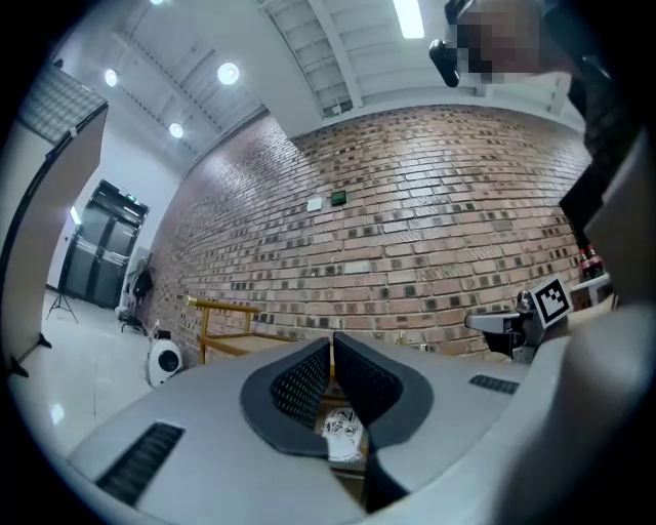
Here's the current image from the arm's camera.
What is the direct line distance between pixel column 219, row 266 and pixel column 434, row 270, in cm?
138.3
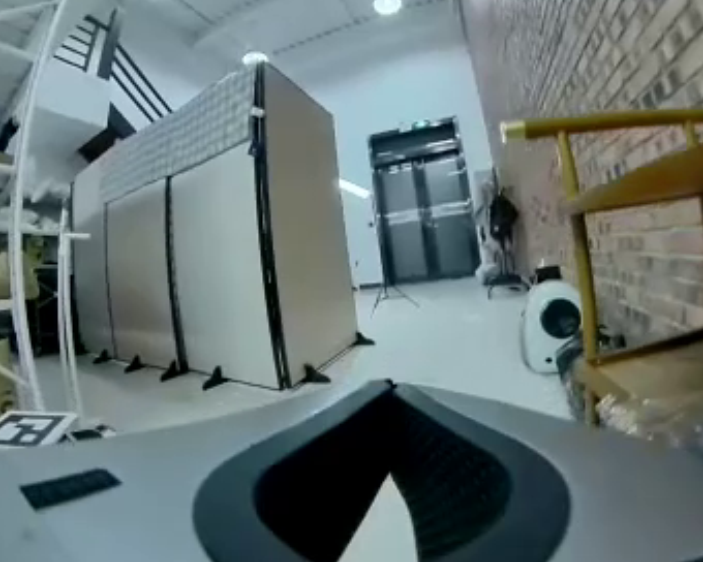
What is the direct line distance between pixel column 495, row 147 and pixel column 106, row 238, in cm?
452.3
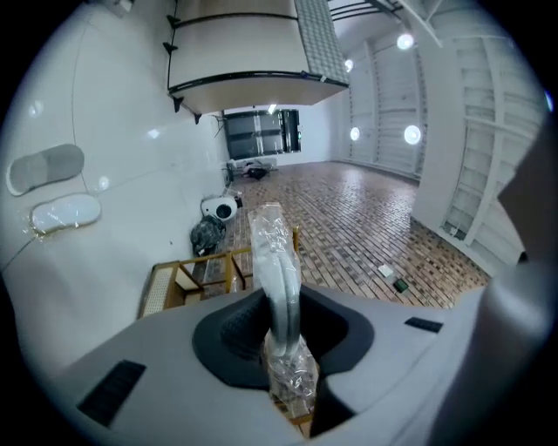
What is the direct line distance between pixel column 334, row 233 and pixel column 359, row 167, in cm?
429.2
